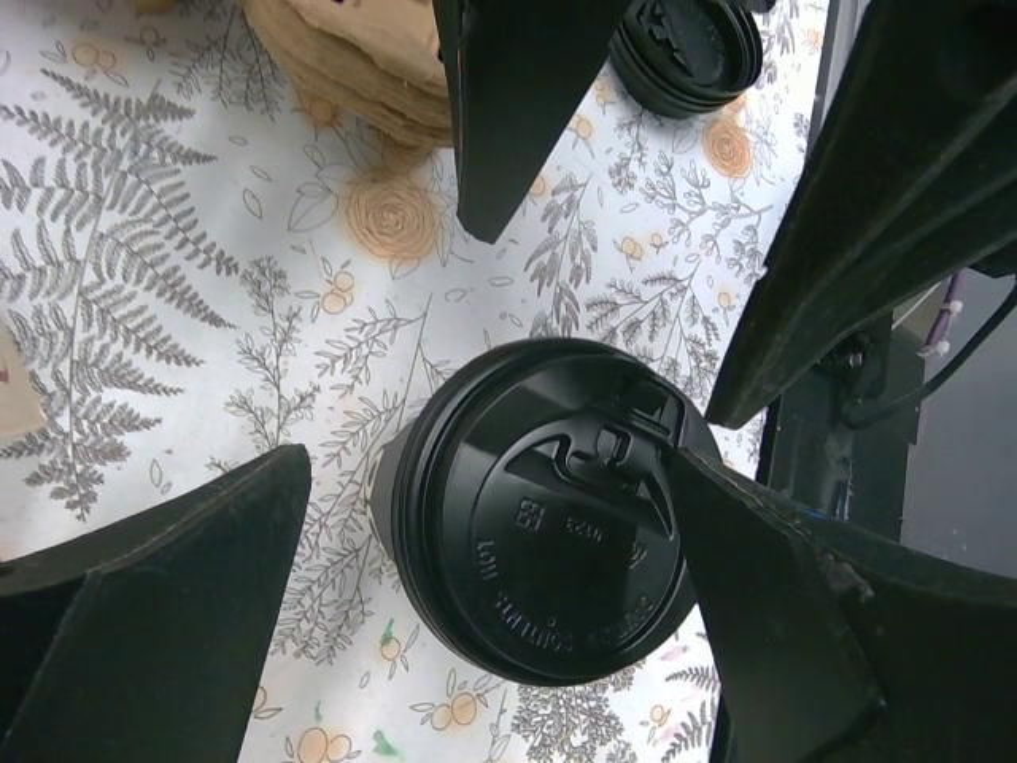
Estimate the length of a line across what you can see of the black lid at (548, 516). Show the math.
Actual span ≈ 8.4 cm
Opposite edges: (522, 681), (577, 340)
Span in pixels = √((577 − 522)² + (681 − 340)²) = 345 px
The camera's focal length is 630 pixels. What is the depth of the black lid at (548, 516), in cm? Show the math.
Distance from the camera = focal length × actual span / span in pixels = 630 × 8.4 / 345 = 15.3 cm
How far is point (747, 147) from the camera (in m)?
0.380
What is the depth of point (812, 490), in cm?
36.7
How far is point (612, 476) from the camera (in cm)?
15.7
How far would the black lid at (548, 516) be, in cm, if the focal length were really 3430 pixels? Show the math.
Distance from the camera = focal length × actual span / span in pixels = 3430 × 8.4 / 345 = 83.5 cm
